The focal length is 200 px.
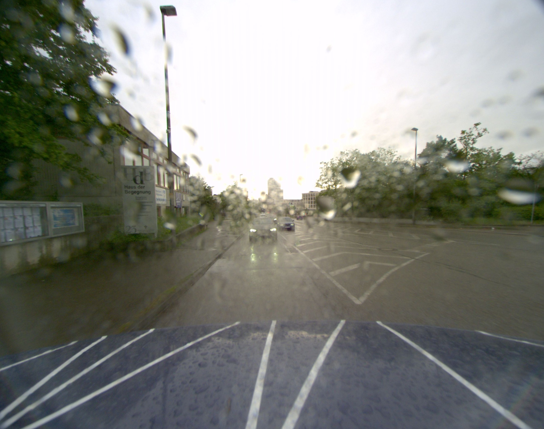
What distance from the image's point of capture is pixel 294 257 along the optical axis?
8047 mm

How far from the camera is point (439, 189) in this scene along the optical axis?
827 inches

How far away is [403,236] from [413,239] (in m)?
1.82

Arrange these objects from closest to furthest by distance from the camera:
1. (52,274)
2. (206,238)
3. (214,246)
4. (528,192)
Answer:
(52,274)
(214,246)
(206,238)
(528,192)

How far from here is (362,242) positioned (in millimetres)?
11146

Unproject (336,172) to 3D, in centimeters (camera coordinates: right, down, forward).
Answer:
(1400, -896, 4406)

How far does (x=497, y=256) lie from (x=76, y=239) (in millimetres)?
14604

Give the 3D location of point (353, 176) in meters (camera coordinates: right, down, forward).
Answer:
(14.65, -6.73, 36.27)

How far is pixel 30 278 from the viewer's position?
534cm

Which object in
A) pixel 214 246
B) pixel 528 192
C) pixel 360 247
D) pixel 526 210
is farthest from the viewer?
pixel 528 192

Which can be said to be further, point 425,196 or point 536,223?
point 425,196

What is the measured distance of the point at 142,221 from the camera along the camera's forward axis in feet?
30.0

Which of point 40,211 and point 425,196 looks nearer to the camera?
point 40,211

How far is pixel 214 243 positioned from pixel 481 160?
2767 cm

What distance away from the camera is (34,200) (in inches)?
373

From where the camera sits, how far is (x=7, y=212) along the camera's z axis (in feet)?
16.6

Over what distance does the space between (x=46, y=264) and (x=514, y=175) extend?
121 feet

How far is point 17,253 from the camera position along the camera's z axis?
5331 mm

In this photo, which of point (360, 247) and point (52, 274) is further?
point (360, 247)

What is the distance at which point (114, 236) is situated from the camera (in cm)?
909

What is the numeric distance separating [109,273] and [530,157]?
1315 inches

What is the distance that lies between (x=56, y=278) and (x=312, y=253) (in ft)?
26.1

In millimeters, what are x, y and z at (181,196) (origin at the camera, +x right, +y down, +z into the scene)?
(-9409, -1885, 21427)
